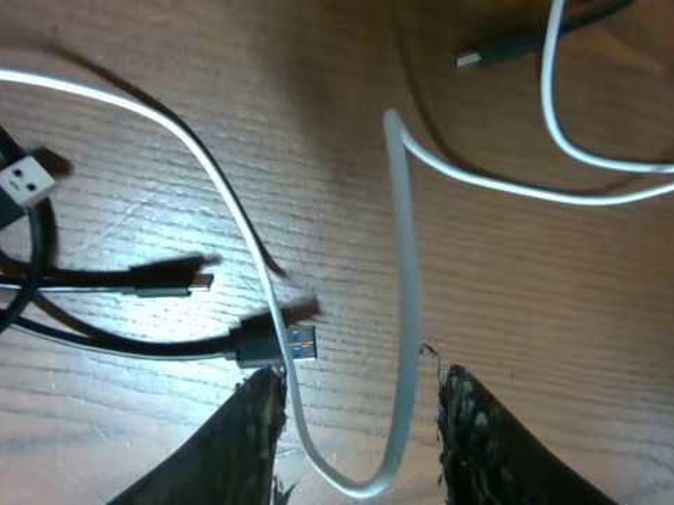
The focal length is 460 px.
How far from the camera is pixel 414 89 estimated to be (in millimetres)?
150

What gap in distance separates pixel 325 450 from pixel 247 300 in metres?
0.08

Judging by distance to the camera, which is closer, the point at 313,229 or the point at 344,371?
the point at 313,229

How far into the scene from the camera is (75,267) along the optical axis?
0.531 ft

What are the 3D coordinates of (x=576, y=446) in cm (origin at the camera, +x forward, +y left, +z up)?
(21.5, -11.6, -9.4)

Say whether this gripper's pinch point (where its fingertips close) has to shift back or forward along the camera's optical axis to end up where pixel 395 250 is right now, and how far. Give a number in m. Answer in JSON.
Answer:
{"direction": "forward", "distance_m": 0.076}

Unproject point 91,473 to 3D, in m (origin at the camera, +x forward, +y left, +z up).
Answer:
(0.194, 0.103, -0.093)

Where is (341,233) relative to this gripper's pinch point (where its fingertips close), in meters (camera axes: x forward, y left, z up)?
(0.071, 0.001, 0.041)

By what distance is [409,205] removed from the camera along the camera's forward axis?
0.540 feet

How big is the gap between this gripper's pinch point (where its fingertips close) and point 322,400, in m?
0.10

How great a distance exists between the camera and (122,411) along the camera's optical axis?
0.18 m

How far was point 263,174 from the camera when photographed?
15.6 centimetres

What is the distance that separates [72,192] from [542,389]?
203mm

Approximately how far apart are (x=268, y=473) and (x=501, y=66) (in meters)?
0.14

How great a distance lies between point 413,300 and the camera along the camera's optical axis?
178 mm

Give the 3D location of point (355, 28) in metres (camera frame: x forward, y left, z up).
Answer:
(0.142, -0.006, 0.070)

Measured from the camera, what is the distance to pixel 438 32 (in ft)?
0.47

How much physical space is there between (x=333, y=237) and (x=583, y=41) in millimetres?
109

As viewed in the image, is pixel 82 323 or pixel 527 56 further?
pixel 82 323

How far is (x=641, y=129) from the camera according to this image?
162mm

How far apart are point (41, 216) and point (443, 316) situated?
147mm

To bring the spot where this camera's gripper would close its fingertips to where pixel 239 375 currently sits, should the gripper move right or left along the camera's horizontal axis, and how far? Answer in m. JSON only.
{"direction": "left", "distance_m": 0.042}

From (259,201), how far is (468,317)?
0.312 feet

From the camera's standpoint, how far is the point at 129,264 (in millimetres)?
163
